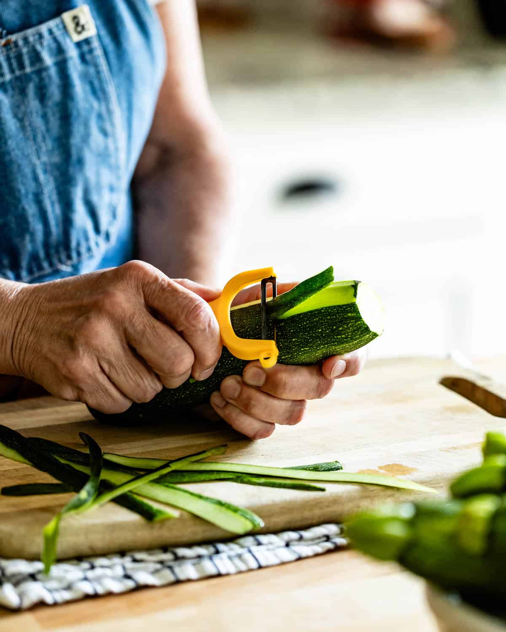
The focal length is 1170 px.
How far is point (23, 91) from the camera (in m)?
0.834
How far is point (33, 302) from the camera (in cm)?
70.5
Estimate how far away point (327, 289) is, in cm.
70.4
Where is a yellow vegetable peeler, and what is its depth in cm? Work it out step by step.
Location: (226, 325)
Endpoints: (243, 272), (250, 360)
Span in pixels = sqrt((250 - 243)^2 + (360 - 272)^2) = 88 px
Physical span ≈ 5.2 cm
Depth = focal length * physical span / span in pixels = 1170 * 5.2 / 88 = 69.1 cm
